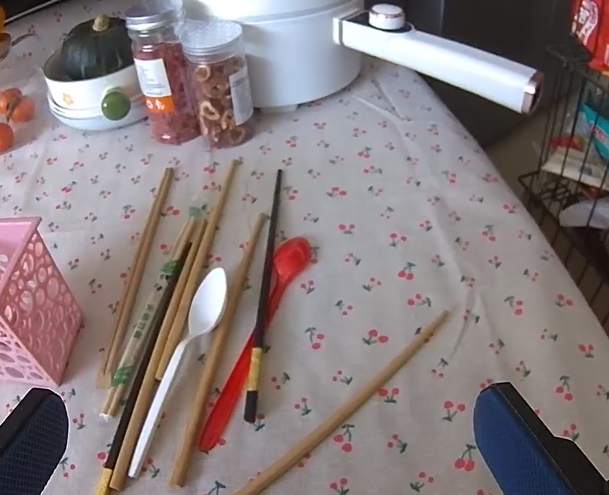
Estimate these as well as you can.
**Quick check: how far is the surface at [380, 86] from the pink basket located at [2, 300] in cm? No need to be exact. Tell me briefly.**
Best guess: 47 centimeters.

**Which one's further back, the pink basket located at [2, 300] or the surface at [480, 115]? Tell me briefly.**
Looks like the surface at [480, 115].

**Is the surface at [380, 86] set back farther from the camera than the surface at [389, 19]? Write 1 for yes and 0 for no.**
1

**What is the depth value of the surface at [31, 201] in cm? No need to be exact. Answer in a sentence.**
I'd say 44 centimeters.

